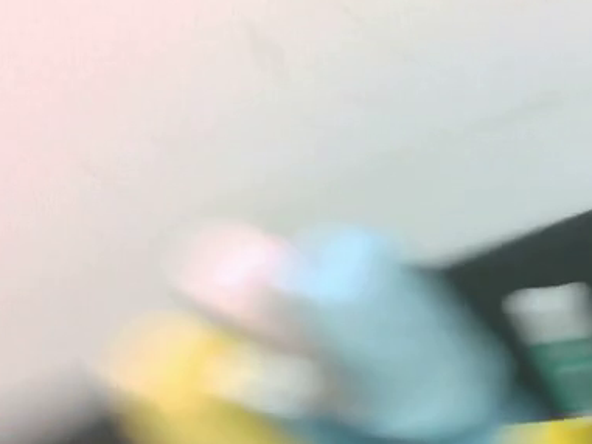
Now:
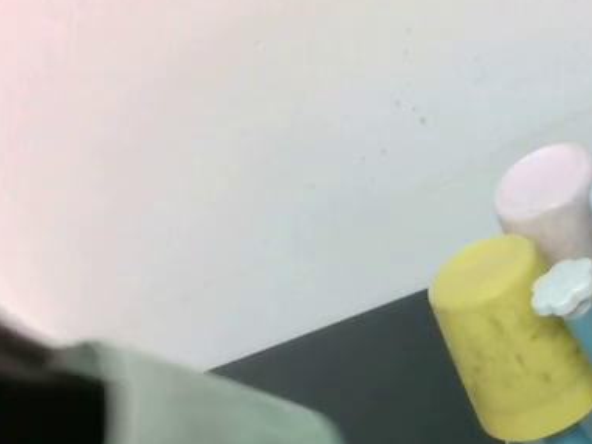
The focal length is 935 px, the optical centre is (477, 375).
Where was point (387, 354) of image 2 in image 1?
[92, 440]
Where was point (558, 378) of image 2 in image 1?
out of view
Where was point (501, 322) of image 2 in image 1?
[196, 412]
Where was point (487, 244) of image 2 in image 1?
[185, 330]
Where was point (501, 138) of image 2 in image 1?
[218, 217]
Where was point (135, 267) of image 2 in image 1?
out of view
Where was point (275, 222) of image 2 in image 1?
out of view
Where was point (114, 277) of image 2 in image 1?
out of view
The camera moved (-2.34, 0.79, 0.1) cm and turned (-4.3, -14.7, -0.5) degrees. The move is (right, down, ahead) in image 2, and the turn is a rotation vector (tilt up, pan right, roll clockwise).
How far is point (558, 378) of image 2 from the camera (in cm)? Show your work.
Same point in image 1: out of view, so can't triangulate
Depth by eye ≈ 41.3 cm
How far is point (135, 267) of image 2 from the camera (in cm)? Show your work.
Same point in image 1: out of view, so can't triangulate
Depth by eye ≈ 79.3 cm
